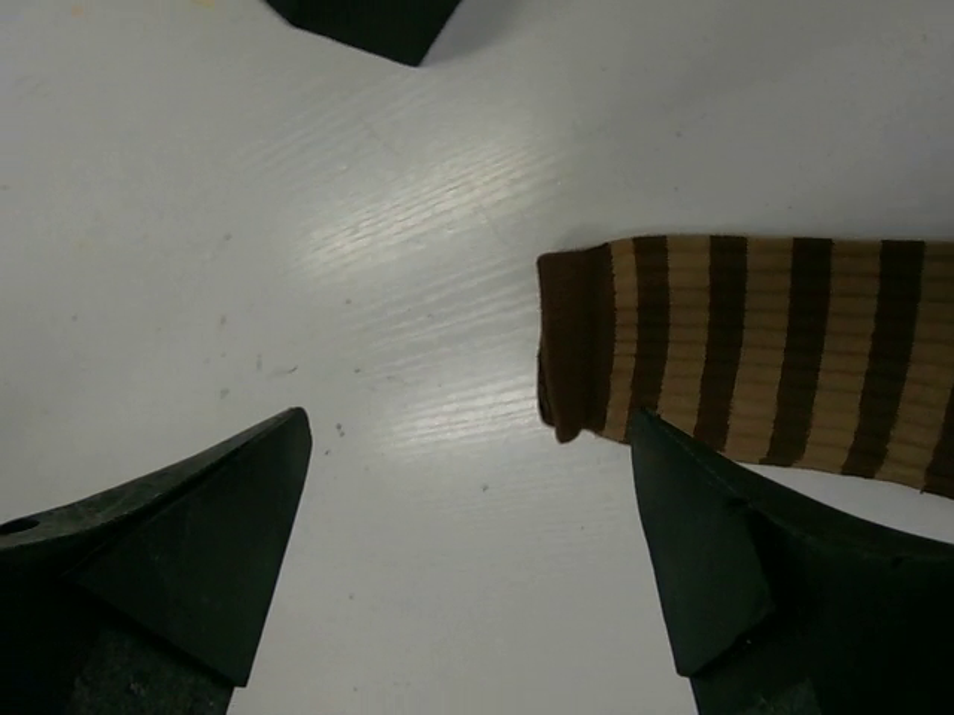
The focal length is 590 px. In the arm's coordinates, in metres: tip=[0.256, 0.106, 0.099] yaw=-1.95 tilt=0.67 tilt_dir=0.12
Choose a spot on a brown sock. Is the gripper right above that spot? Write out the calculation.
Brown sock: pixel (790, 350)
Spot straight below the gripper: (550, 348)
Gap right in the image ≈ 0.081 m
Gap up in the image ≈ 0.004 m
Image right, in the arm's axes = (cos(yaw), sin(yaw)) = (cos(-1.95), sin(-1.95)) = (-0.370, -0.929)
Image up, in the arm's axes = (-sin(yaw), cos(yaw)) = (0.929, -0.370)
Move = gap right * image right + gap up * image up = 0.081 * (-0.370, -0.929) + 0.004 * (0.929, -0.370) = (-0.026, -0.077) m
Target = tip + move = (0.256, 0.106) + (-0.026, -0.077) = (0.230, 0.029) m
Length of the move = sqrt((-0.026)^2 + (-0.077)^2) = 0.081 m
Lined up (within 0.02 m)? 0.081 >= 0.02, so no
